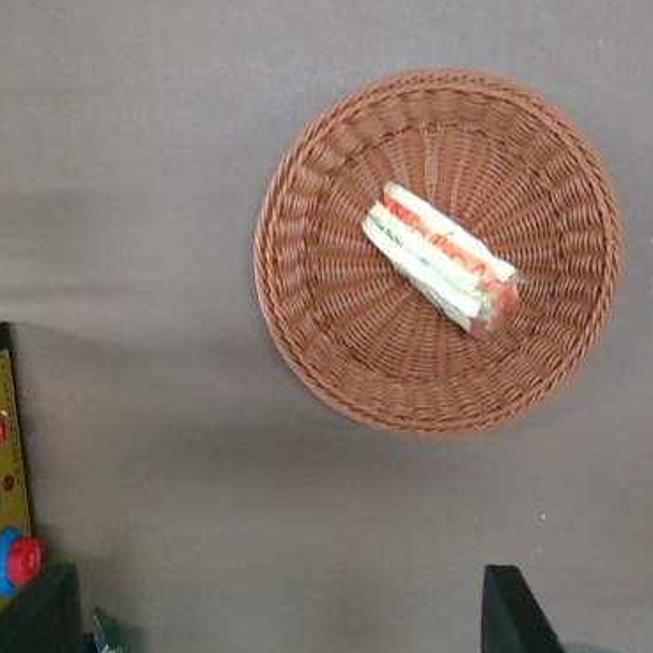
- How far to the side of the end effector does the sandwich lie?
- right by 9.1 cm
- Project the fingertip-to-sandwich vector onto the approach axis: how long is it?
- about 35.1 cm
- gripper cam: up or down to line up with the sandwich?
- up
